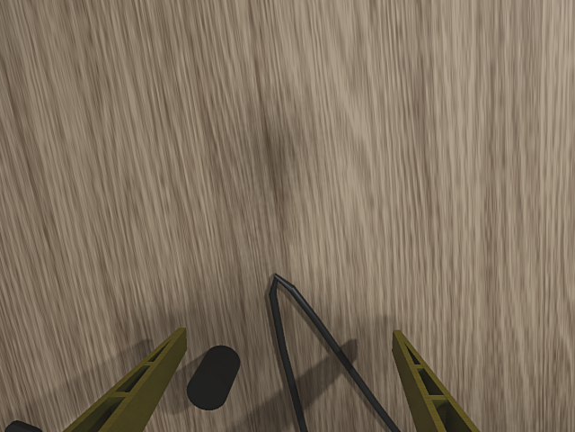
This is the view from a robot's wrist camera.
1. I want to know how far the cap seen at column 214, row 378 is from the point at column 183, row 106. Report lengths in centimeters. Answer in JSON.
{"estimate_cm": 11.6}
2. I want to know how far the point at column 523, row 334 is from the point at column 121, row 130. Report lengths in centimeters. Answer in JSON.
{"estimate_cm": 20.1}
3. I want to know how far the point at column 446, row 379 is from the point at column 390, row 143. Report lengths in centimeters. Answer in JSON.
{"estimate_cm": 11.4}
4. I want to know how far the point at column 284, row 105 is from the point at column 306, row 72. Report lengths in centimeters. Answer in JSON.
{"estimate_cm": 1.6}
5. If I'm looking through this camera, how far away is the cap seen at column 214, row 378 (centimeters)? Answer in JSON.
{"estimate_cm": 17.7}
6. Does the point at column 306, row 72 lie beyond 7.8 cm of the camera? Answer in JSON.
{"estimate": true}
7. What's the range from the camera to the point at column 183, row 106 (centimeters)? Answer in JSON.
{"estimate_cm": 17.7}
